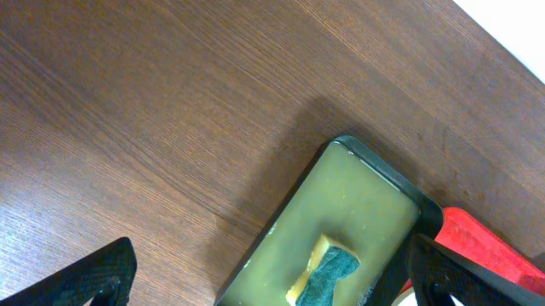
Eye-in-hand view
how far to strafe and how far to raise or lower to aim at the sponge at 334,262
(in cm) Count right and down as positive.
7.3, 19.2

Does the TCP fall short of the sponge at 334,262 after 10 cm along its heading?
yes

